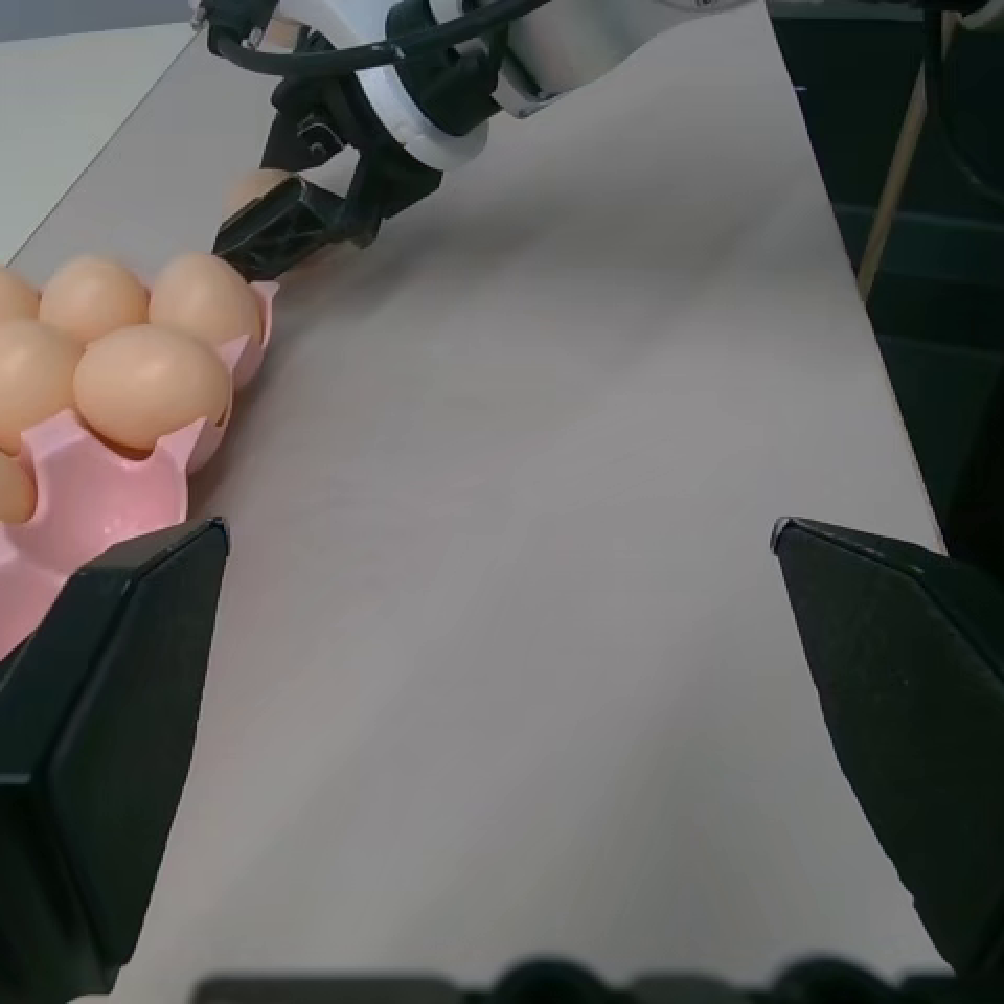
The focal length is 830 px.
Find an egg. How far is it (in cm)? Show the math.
Pixel: (145, 381)
Endpoints: (79, 412), (217, 355)
Size in the image = √((217 - 79)² + (412 - 355)²) = 149 px
Real size ≈ 4.6 cm
Distance from the camera = focal length × real size / size in the image = 830 × 4.6 / 149 = 25.6 cm
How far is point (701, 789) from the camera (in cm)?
18.6
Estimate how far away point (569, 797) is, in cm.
19.0
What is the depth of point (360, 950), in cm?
17.5
